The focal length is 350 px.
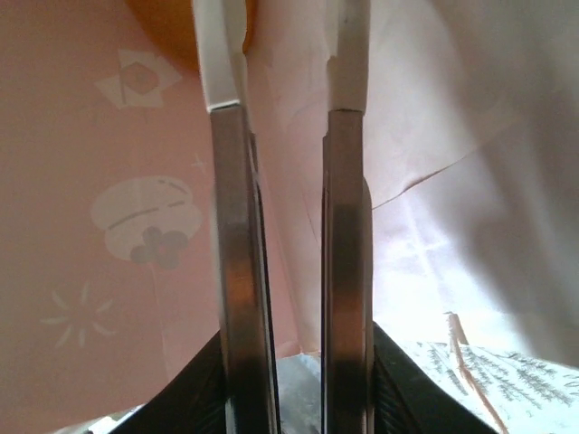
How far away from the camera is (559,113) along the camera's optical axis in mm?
120

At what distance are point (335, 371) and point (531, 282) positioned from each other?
0.440 feet

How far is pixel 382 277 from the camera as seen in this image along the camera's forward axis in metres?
0.246

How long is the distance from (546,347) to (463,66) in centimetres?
13.8

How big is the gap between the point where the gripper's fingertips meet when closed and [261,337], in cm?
3.4

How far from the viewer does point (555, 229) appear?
139mm

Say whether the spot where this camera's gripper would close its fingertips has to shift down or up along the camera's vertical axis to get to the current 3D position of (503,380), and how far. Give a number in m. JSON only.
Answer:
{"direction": "down", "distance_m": 0.061}

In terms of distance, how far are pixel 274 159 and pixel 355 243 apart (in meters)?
0.214

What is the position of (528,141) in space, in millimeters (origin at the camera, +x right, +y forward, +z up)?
(90, 132, 30)

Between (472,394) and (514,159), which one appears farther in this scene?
(472,394)

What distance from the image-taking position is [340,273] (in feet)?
0.247

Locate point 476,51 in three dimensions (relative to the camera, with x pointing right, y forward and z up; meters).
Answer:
(0.070, 0.131, 0.064)

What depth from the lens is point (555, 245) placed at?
0.143 m

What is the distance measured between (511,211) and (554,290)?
0.040 metres

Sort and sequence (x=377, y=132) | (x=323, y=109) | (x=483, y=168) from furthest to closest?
(x=323, y=109) → (x=377, y=132) → (x=483, y=168)

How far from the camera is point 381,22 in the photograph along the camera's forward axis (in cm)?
15.5

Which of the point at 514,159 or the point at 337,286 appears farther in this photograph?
the point at 514,159

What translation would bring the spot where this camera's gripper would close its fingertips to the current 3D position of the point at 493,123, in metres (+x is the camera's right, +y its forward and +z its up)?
(0.079, 0.043, 0.071)

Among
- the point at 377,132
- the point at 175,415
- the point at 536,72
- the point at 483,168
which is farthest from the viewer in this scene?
the point at 377,132

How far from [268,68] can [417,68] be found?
113mm

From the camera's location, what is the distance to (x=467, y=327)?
0.671 feet

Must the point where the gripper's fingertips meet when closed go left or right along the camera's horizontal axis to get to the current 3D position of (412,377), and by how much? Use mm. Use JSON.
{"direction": "right", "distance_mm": 21}

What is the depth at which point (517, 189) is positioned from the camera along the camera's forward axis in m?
0.144

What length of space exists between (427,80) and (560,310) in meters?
0.117

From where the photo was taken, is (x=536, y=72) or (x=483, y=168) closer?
(x=536, y=72)

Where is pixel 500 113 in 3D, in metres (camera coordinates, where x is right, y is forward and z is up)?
(0.081, 0.135, 0.041)

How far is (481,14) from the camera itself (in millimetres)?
124
